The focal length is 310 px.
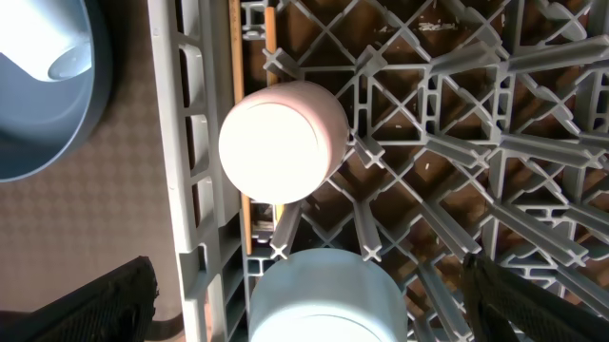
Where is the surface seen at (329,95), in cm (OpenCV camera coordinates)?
(1.8, -4.6, 19.3)

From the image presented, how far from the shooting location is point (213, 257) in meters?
0.209

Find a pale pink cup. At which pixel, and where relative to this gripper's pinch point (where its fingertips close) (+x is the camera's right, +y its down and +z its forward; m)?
(284, 142), offset (-0.008, -0.048, 0.052)

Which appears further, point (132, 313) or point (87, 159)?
point (87, 159)

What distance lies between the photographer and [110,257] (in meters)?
0.297

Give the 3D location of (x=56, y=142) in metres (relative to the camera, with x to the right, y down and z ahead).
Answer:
(-0.215, -0.024, 0.269)

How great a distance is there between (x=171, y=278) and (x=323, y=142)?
0.763 ft

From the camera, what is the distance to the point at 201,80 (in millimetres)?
191

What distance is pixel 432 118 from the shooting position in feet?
0.743

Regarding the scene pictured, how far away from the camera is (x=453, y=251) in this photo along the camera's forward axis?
179 millimetres

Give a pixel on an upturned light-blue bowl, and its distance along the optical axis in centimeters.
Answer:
[324, 299], 18.4 centimeters

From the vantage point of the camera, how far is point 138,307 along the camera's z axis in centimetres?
8.6

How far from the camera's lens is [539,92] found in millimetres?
217

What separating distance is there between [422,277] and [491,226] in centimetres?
6.7

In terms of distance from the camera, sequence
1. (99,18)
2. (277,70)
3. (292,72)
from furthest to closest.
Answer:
(99,18) > (292,72) > (277,70)

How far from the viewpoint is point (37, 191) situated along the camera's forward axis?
0.950ft

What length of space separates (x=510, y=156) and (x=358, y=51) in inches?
5.43

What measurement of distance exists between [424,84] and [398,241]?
0.120 m

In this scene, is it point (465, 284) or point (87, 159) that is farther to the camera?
point (87, 159)
